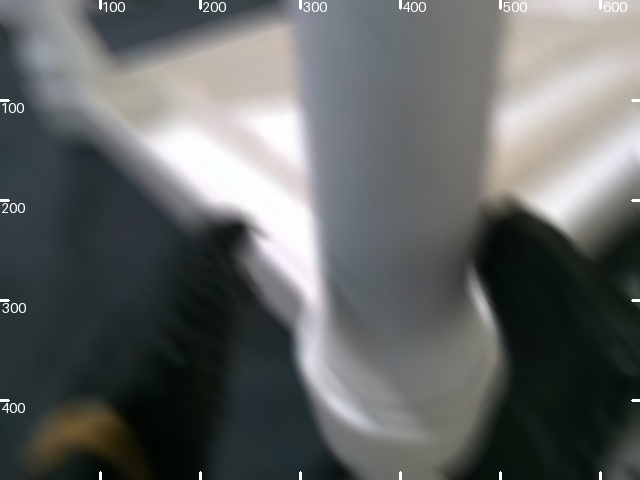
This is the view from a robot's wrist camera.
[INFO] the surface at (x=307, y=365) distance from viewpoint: 4 inches.
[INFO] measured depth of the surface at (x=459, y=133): 3 inches.
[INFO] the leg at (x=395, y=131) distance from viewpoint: 3 inches.
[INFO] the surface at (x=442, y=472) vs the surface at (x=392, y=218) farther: The surface at (x=442, y=472).
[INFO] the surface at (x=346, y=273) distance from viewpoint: 3 inches.
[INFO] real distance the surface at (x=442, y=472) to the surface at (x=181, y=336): 3 inches.
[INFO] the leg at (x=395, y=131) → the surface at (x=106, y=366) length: 2 inches.
